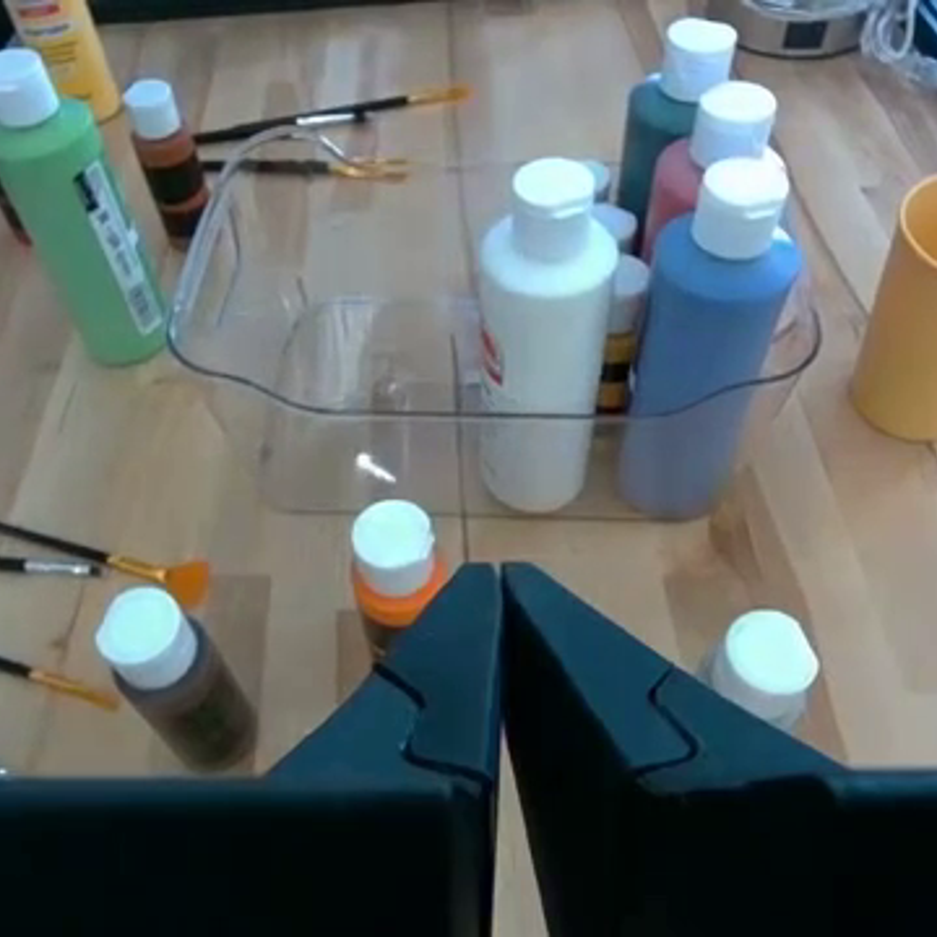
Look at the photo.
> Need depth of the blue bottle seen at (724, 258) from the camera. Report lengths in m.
0.280 m
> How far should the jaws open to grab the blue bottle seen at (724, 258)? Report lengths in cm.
4.4 cm
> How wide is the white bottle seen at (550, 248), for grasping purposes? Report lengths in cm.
4.4 cm
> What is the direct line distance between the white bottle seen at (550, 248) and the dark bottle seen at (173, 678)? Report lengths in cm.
18.6 cm
